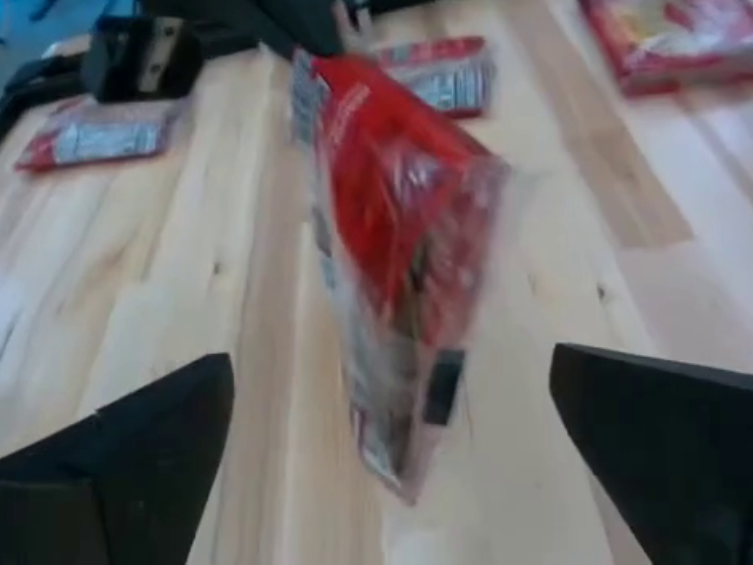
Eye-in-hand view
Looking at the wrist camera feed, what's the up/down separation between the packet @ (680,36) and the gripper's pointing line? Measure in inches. 3.7 up
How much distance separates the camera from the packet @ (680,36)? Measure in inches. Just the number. 14.3
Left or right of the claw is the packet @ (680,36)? right
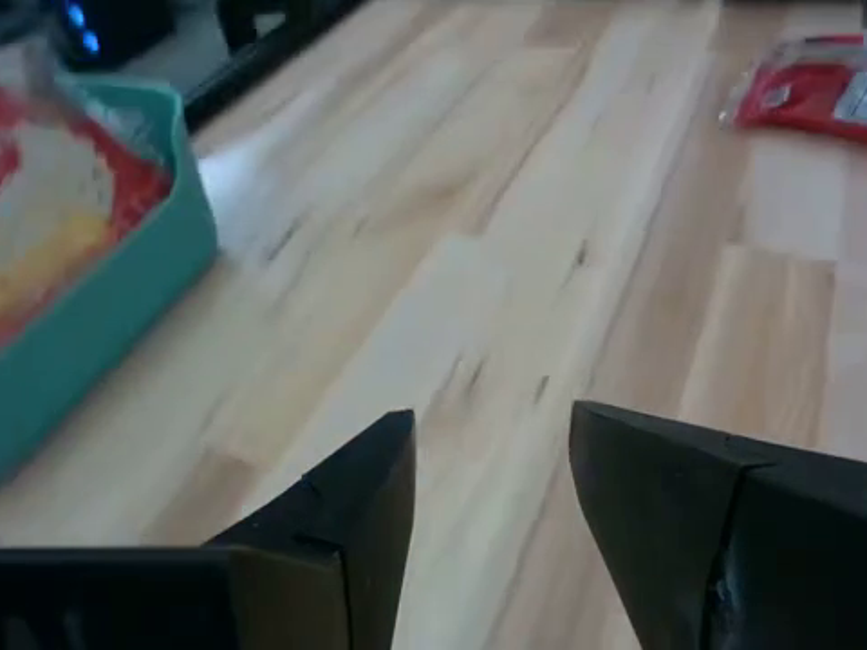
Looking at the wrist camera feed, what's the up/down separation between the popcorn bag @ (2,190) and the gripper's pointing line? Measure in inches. 1.2 up
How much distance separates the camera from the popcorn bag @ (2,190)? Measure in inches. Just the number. 9.1
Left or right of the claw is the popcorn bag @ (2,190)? left
